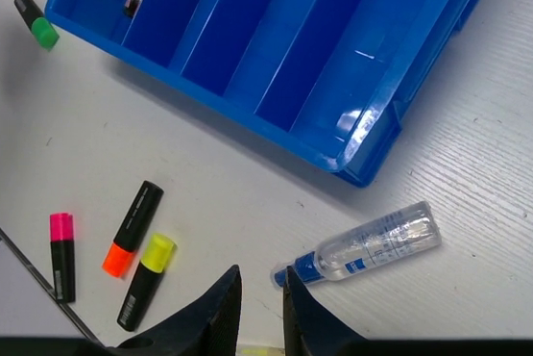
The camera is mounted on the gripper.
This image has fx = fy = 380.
Input: What's the grasp width for the yellow-capped highlighter at (157, 256) in millimetres? Return JSON.
Output: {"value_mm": 26}
Input: between the yellow-capped highlighter at (157, 256) and the pink highlighter at (60, 222) which is further from camera
Return JSON.
Output: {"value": "pink highlighter"}
Input: Wider than 10 millimetres? I mean the orange-capped highlighter at (129, 237). Return JSON.
Output: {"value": true}
